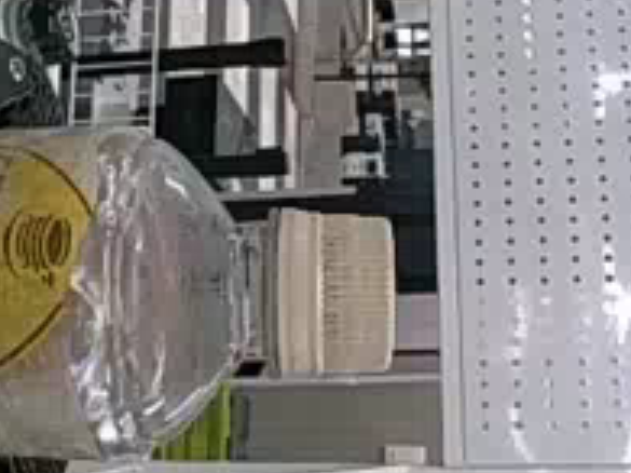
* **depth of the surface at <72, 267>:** 9.8cm.
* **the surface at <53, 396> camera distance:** 10.0cm.
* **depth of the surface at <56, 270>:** 9.8cm.
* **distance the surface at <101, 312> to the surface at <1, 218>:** 1.9cm.
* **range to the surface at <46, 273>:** 9.8cm.
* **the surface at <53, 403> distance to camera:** 10.1cm.
